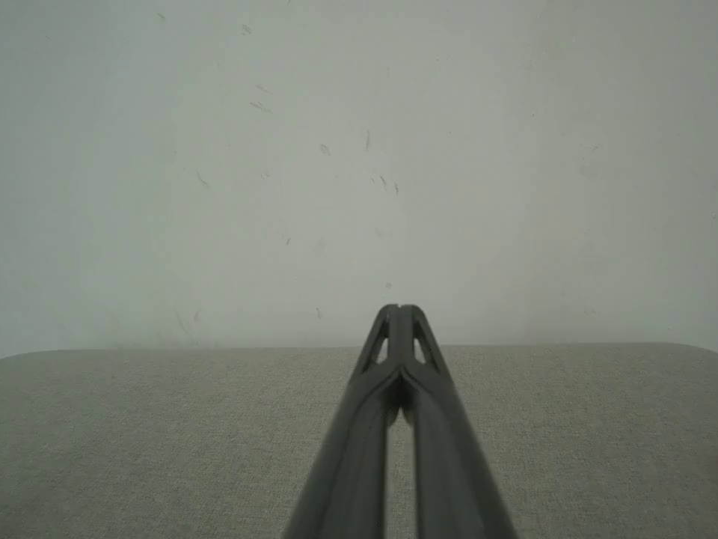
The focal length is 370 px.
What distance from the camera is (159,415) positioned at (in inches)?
15.07

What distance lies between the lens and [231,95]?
49.3cm

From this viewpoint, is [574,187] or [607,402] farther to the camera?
[574,187]

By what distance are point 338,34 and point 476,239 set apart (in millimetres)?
316

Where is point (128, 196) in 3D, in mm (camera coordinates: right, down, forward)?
(-330, -105, 564)

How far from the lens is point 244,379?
43.3 cm

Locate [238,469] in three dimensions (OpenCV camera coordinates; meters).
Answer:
(-0.095, 0.159, 0.303)

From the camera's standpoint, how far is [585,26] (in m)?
0.39

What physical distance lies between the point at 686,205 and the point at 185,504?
62.9 cm

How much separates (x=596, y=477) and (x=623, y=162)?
1.235 feet

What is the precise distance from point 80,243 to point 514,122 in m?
0.66

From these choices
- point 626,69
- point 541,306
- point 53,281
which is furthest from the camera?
point 53,281

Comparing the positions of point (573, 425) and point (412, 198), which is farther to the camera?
point (412, 198)

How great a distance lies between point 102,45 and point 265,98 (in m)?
0.22

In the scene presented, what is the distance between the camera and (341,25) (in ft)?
1.47

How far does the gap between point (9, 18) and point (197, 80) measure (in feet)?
0.88

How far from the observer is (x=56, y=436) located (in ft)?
1.21

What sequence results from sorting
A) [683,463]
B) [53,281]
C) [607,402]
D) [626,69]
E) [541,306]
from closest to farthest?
[683,463]
[607,402]
[626,69]
[541,306]
[53,281]

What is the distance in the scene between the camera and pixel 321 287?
0.56 metres

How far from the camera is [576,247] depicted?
0.48 m

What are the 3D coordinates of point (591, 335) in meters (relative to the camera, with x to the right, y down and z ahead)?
(0.347, 0.098, 0.513)

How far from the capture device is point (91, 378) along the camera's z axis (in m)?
0.47

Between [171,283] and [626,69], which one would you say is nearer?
[626,69]
